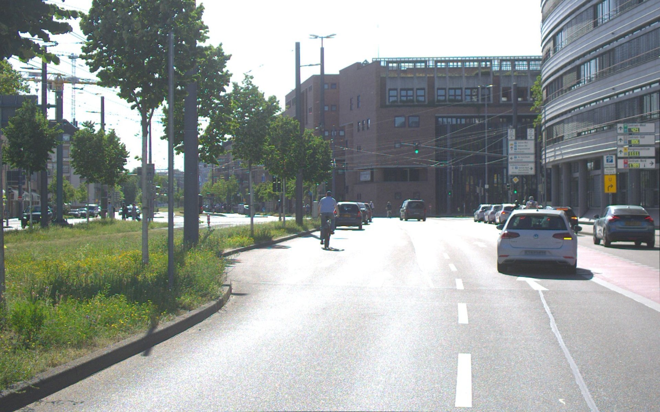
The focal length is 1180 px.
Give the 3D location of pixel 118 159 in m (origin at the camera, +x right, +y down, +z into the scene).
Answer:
(-12.37, -2.49, 69.55)

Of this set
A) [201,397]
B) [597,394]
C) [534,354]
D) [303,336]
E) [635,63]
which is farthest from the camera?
[635,63]

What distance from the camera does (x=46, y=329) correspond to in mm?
10662

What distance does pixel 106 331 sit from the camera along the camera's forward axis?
1099 cm

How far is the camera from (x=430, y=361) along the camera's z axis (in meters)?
10.9

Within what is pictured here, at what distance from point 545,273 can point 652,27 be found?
139 ft

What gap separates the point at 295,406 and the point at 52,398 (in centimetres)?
176

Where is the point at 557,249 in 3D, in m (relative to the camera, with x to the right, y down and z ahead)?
(4.93, 1.01, 25.28)

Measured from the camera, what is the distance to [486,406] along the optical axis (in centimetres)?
867

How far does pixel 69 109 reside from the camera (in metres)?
64.5

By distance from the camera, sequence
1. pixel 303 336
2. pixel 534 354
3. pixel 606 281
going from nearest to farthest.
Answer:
pixel 534 354, pixel 303 336, pixel 606 281

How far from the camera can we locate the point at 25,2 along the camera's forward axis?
1064cm

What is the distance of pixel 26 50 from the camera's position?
1103 centimetres

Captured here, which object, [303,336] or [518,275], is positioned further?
[518,275]

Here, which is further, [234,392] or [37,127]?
[37,127]

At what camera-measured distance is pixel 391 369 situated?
10260 millimetres

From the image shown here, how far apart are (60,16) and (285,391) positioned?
4074 millimetres

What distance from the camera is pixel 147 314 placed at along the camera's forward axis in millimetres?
12568

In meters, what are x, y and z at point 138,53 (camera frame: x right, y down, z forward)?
(-3.49, -2.72, 21.68)

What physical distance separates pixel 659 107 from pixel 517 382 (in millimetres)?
56286

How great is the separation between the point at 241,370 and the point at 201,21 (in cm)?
1313

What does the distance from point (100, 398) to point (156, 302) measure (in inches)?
212

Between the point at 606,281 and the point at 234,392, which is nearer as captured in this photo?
the point at 234,392
